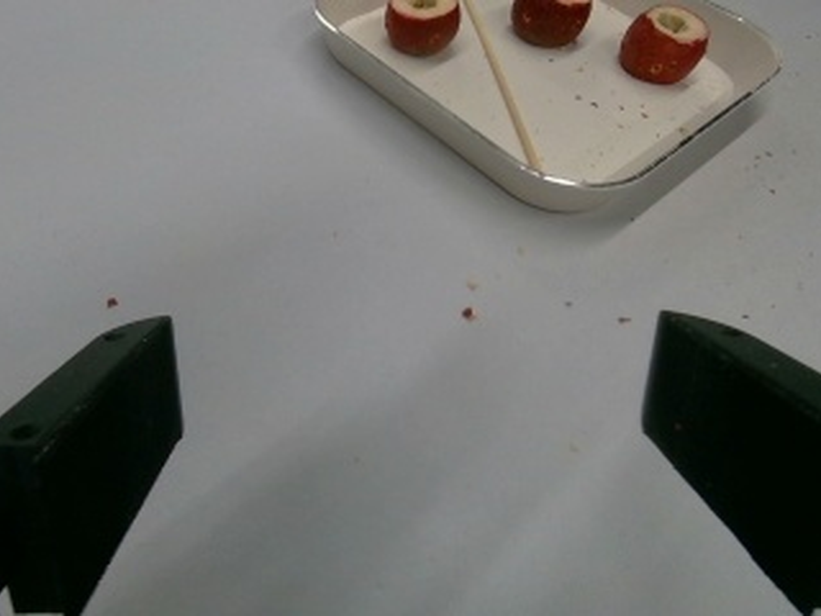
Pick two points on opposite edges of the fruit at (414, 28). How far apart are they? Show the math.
Real span ~ 2.8 cm
Opposite edges: (386, 28), (457, 28)
Span in pixels = 457 - 386 = 71 px
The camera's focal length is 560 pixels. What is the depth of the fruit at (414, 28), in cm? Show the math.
Distance from the camera = focal length * real span / span in pixels = 560 * 2.8 / 71 = 22.1 cm
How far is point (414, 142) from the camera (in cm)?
20.3
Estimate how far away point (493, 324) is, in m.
0.161
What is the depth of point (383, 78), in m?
0.202
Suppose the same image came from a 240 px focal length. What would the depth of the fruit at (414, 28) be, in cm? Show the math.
Distance from the camera = focal length * real span / span in pixels = 240 * 2.8 / 71 = 9.5 cm
